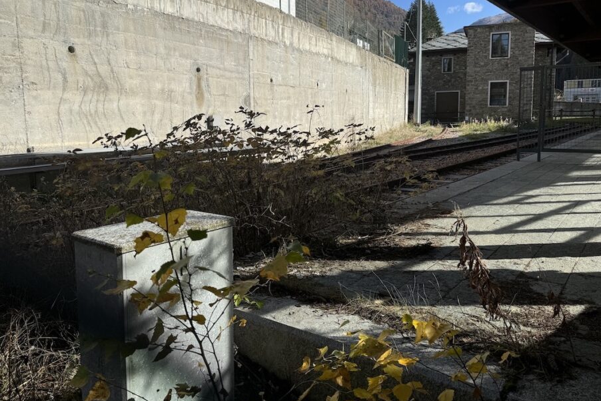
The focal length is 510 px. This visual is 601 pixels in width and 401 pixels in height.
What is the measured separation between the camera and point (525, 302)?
10.4 feet

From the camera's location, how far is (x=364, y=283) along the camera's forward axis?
142 inches

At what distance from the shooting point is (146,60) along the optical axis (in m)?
12.3

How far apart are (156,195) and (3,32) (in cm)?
777

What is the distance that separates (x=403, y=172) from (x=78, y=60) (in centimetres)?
808

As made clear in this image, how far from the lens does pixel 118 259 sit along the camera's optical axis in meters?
1.80

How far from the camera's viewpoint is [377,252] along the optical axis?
14.6ft

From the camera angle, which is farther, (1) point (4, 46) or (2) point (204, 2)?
(2) point (204, 2)

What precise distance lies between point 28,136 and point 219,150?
6919 millimetres

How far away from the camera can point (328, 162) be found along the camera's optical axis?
229 inches

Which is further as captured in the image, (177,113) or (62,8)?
(177,113)

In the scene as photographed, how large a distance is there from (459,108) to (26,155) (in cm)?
4217

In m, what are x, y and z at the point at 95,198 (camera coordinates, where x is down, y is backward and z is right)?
(-0.02, -4.01, -1.64)

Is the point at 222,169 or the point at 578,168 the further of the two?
the point at 578,168

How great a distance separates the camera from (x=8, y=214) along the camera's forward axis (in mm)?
4134

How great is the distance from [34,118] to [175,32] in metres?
4.79

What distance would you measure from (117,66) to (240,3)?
5704mm

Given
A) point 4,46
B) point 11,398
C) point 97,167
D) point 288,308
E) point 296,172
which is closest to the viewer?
point 11,398

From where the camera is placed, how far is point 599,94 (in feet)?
43.3

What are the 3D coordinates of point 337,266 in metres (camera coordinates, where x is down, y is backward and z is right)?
(0.52, -4.06, 0.29)

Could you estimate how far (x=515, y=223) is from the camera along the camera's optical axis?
5527 mm

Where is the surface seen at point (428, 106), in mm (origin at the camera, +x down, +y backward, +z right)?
(-8618, -46618, 11706)

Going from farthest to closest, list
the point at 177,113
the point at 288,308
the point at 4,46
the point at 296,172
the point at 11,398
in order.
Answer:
the point at 177,113, the point at 4,46, the point at 296,172, the point at 288,308, the point at 11,398
